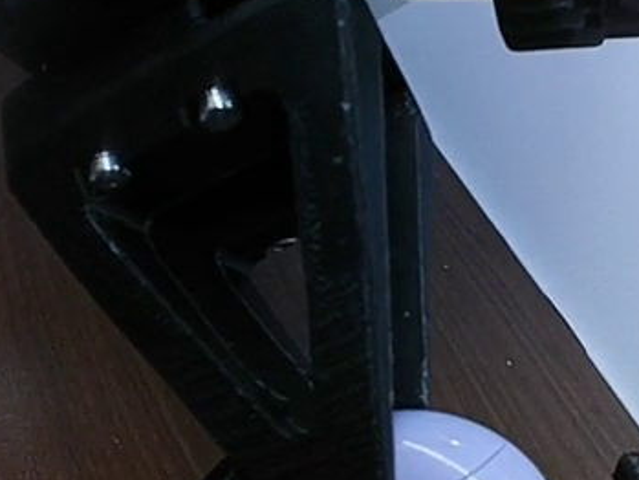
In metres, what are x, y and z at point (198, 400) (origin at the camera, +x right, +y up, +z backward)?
(-0.018, -0.024, -0.090)

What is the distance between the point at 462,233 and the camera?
64.0cm

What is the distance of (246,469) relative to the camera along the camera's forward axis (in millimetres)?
88

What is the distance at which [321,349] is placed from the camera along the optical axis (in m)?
0.084

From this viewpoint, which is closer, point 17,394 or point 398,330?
point 398,330

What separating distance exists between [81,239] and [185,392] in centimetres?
2.8

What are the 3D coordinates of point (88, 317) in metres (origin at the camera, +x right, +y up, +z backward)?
(-0.136, -0.047, -0.348)

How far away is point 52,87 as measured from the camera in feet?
0.309

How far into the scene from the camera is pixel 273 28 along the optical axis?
82mm

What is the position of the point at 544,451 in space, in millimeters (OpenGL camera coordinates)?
(178, -179, -469)

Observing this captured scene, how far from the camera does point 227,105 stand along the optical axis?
8.5 cm

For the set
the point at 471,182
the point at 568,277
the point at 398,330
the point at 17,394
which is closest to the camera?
the point at 398,330

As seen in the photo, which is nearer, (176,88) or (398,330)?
(176,88)

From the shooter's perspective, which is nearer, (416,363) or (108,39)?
(108,39)

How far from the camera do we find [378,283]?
8.4 centimetres

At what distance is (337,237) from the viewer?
83 mm

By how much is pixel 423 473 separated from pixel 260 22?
6.8 centimetres

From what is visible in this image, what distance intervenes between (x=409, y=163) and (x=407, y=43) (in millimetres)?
751

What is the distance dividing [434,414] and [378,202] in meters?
0.035

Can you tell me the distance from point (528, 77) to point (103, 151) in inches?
26.74

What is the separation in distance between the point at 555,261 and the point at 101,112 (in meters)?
0.650

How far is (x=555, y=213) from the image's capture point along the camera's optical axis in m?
0.664

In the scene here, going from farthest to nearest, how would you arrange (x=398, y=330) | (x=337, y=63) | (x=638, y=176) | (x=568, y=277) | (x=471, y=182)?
(x=471, y=182), (x=568, y=277), (x=638, y=176), (x=398, y=330), (x=337, y=63)
